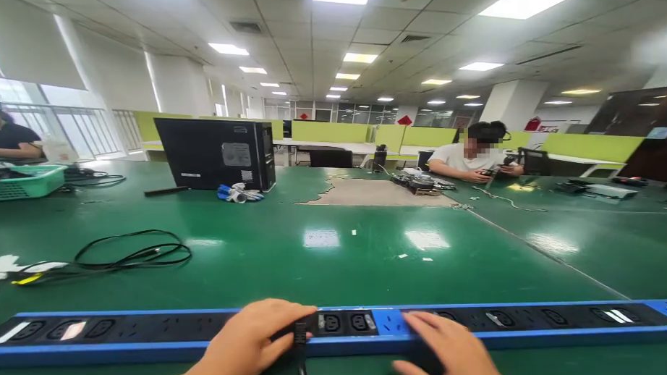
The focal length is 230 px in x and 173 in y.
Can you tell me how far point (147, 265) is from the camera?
430 millimetres

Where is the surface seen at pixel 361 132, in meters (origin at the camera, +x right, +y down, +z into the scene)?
(0.494, -1.279, 4.294)

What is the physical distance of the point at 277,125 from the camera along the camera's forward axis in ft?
12.78

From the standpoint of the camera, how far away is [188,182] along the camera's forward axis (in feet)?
3.30

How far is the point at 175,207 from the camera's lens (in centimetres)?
76.4

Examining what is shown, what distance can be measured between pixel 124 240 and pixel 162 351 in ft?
1.48

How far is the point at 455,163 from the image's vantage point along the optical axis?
1.81 metres

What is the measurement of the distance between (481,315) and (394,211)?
1.729ft

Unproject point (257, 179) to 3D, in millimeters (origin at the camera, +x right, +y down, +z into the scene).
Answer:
(-328, -41, 980)

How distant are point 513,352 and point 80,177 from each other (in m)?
1.72

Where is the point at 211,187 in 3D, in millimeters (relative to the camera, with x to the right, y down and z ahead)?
(-548, 4, 1003)

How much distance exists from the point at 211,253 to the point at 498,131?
1.96 metres

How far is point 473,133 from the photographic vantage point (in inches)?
65.77

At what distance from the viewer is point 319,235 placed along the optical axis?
1.980 feet

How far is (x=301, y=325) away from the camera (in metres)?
0.24

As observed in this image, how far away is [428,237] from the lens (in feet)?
2.12
